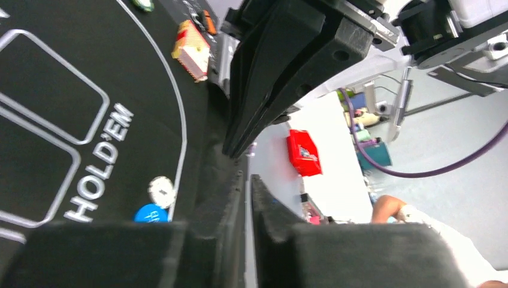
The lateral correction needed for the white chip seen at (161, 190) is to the left.
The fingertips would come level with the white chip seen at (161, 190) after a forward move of 3.1 inches.
